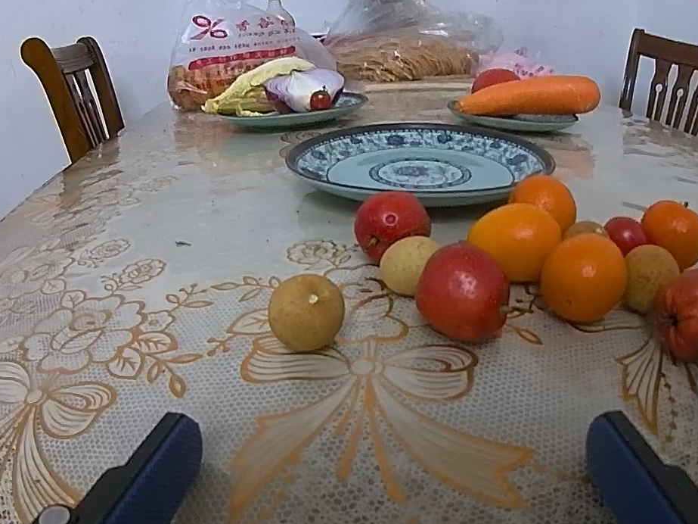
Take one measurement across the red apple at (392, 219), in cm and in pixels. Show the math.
True span ≈ 3.1 cm
Edge pixels: (356, 239), (420, 204)
Span in pixels = √((420 − 356)² + (239 − 204)²) = 73 px
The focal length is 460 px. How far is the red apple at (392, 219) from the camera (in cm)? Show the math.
Distance from the camera = focal length × true span ÷ span in pixels = 460 × 3.1 ÷ 73 = 19.5 cm
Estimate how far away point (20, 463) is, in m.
0.10
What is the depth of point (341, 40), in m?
0.83
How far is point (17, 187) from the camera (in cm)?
111.7
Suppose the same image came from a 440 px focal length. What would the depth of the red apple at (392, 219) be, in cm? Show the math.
Distance from the camera = focal length × true span ÷ span in pixels = 440 × 3.1 ÷ 73 = 18.7 cm
